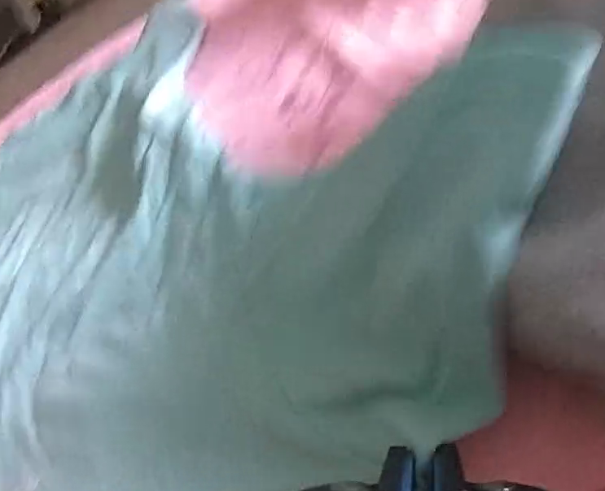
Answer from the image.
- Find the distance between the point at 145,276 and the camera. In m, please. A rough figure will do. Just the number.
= 0.28
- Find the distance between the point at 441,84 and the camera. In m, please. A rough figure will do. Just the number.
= 0.17
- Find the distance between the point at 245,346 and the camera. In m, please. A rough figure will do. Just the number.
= 0.22
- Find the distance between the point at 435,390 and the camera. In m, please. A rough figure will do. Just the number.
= 0.17
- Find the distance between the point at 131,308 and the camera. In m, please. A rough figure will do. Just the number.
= 0.27
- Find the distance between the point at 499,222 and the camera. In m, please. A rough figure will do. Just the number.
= 0.14
